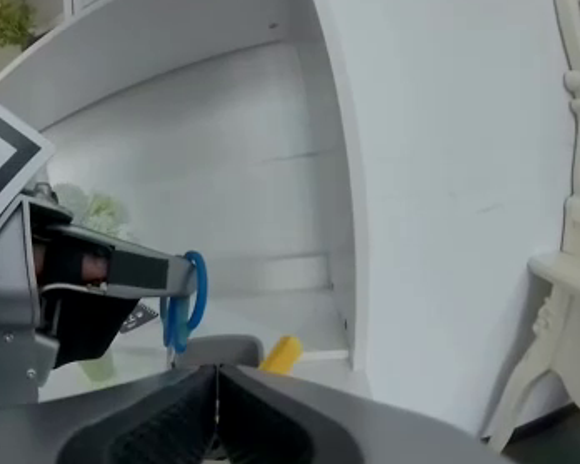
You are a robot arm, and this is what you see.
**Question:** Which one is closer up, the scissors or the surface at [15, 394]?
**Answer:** surface at [15, 394]

